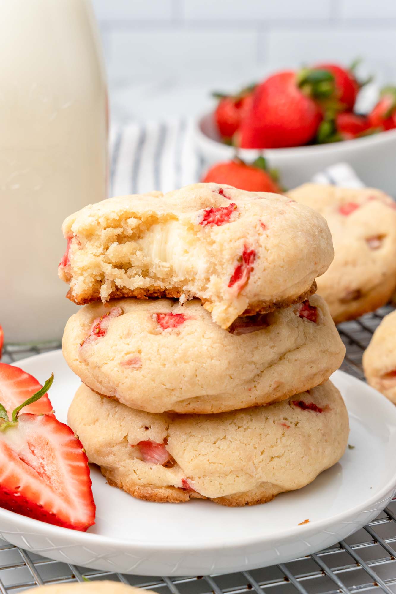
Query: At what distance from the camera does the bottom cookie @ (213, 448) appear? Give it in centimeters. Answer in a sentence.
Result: In camera coordinates, the bottom cookie @ (213, 448) has a depth of 29 cm.
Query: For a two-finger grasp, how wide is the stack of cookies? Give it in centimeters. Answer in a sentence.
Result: The width across the stack of cookies works out to 7 cm.
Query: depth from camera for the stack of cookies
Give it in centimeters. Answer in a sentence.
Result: Along the camera's viewing axis, the stack of cookies is 28 cm out.
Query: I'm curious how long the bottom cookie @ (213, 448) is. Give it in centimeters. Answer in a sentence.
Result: Physically, the bottom cookie @ (213, 448) is about 7 cm in length.
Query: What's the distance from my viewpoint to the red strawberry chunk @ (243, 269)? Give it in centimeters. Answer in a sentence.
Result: The depth of the red strawberry chunk @ (243, 269) is 27 cm.
